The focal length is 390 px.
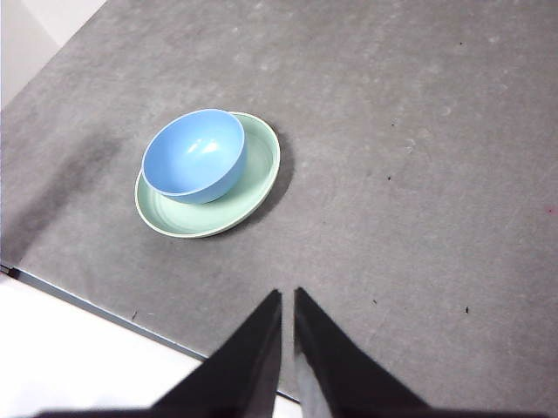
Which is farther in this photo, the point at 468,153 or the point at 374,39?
the point at 374,39

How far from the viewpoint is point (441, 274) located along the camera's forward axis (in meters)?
0.381

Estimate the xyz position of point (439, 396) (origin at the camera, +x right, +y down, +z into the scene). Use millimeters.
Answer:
(128, 157, 328)

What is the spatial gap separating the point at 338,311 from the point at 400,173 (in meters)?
0.176

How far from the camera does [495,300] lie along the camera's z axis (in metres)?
0.357

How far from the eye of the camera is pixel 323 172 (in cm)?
48.4

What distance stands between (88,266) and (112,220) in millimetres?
68

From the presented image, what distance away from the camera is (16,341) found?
0.473 meters

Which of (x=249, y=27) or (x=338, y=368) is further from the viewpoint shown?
(x=249, y=27)

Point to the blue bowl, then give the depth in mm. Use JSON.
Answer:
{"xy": [193, 154], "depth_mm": 533}

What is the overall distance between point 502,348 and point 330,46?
477mm

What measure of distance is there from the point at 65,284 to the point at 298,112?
379mm

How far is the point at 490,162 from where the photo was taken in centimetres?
43.3

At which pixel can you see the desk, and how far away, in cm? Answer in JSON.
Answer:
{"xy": [418, 173], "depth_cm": 44.8}

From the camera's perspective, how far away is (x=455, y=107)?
485mm

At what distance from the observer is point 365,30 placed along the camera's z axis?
610 mm

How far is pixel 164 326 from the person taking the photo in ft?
1.414

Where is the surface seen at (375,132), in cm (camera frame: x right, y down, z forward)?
(11.3, -9.5, 49.6)

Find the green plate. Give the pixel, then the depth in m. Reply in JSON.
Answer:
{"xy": [252, 187], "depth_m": 0.496}

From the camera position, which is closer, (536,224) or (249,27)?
(536,224)
